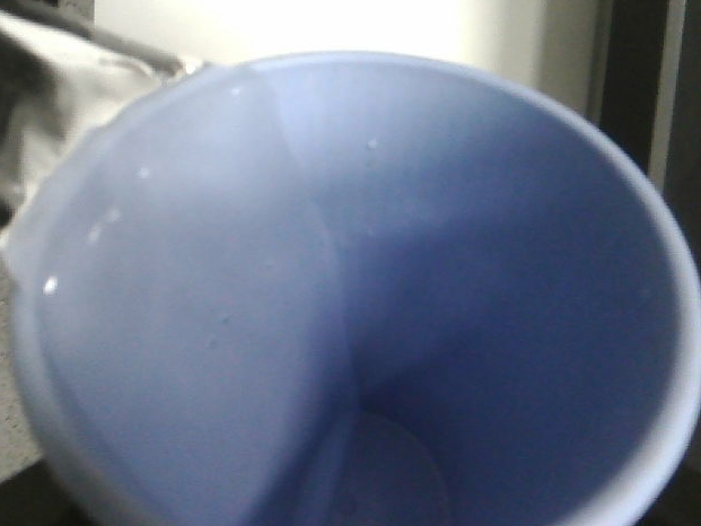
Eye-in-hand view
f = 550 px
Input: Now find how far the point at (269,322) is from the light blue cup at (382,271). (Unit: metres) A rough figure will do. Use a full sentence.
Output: Measured point to point, the light blue cup at (382,271) and the point at (269,322) are 0.03 m apart.
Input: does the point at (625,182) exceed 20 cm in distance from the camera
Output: no
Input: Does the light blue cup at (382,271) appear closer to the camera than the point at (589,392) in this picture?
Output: no
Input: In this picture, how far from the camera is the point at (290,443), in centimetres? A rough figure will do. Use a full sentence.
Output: The point at (290,443) appears at a camera distance of 13 cm.
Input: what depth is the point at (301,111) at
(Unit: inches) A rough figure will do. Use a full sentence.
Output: The camera is separated from the point at (301,111) by 4 in.
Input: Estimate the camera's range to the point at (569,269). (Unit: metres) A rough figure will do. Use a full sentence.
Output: The range from the camera to the point at (569,269) is 0.09 m.
